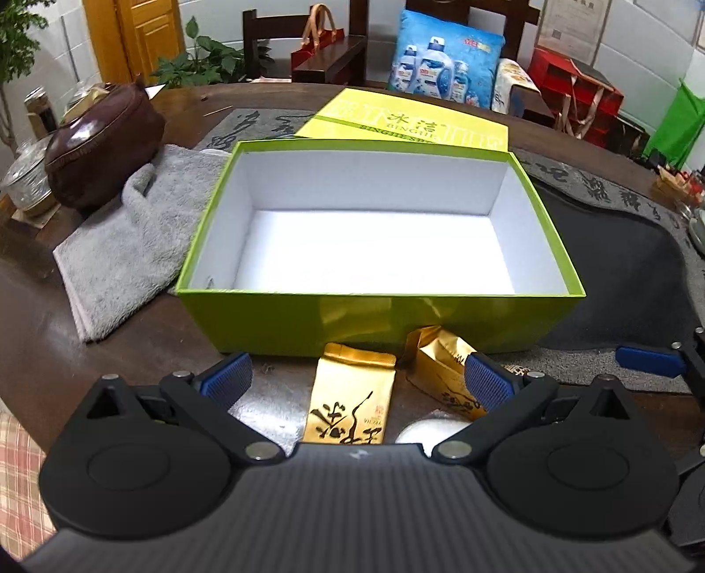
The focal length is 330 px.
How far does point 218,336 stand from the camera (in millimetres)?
236

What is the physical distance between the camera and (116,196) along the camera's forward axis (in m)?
0.361

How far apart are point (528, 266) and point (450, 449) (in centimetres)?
26.8

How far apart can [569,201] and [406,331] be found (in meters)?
0.379

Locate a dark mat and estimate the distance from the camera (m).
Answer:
(616, 273), 0.336 m

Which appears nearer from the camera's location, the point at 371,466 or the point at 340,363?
the point at 371,466

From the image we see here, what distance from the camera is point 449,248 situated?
342mm

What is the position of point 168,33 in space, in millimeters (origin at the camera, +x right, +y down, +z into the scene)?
(-1564, -2000, 1787)

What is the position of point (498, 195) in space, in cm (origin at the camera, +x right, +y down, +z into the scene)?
(16.1, -9.4, 34.7)

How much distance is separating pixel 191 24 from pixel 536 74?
1665 millimetres

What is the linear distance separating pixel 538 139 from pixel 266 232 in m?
0.513

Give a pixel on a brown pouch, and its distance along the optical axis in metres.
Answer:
(102, 141), 0.296 metres

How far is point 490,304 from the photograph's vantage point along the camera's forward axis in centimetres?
20.3

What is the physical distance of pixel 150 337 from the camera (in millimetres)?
266

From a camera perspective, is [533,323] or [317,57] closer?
[533,323]

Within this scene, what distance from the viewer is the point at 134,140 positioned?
1.153 feet

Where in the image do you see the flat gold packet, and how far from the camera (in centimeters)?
(350, 397), 22.1 centimeters

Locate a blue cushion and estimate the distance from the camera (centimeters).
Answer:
[444,66], 95.6 centimeters

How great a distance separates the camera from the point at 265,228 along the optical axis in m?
0.351

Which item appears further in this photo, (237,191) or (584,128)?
(584,128)

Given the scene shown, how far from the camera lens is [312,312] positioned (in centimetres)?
20.7

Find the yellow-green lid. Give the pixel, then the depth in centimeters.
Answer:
(409,121), 45.0 centimeters

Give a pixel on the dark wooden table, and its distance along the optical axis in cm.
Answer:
(146, 335), 26.6 cm
